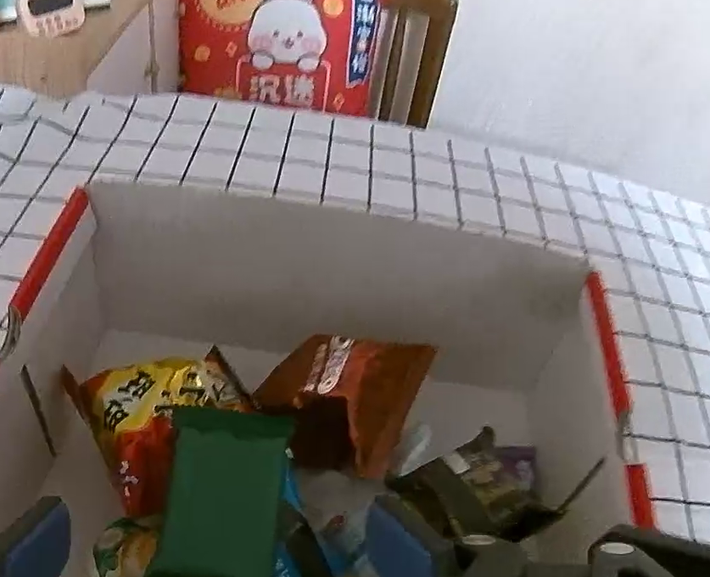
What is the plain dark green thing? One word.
packet
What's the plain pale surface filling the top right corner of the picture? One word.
wall
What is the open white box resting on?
a checkered tablecloth
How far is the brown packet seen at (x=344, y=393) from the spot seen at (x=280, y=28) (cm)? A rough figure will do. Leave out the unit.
84
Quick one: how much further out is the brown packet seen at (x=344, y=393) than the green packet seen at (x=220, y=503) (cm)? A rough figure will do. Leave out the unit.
5
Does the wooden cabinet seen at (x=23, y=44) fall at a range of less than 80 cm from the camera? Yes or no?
yes
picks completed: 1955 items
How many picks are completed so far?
1955 items have been picked so far.
